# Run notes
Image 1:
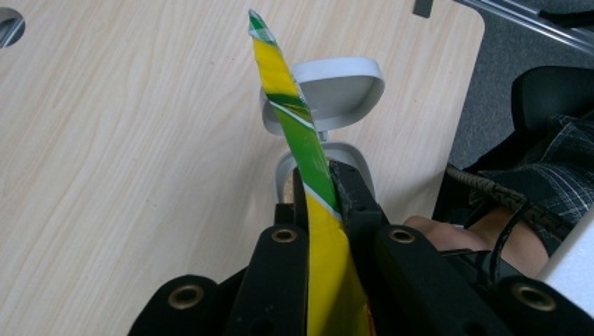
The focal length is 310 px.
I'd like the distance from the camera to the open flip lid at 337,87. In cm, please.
17.6
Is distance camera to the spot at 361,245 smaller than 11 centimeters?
yes
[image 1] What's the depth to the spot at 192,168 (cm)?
31.9
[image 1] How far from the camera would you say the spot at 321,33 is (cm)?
35.8
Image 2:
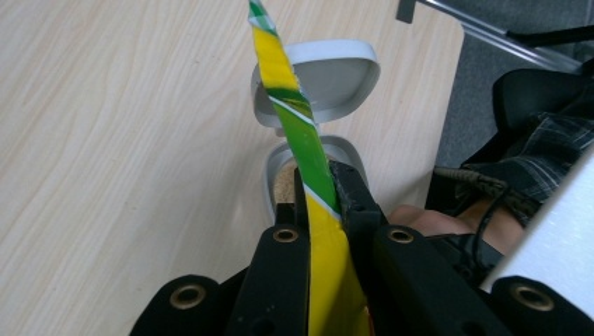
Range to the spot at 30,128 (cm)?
29.5
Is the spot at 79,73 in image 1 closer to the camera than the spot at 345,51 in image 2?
no
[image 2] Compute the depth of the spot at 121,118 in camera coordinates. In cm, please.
30.9
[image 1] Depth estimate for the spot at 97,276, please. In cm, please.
29.3
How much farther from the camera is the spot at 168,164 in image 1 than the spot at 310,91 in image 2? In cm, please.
12.4
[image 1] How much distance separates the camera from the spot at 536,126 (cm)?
31.1
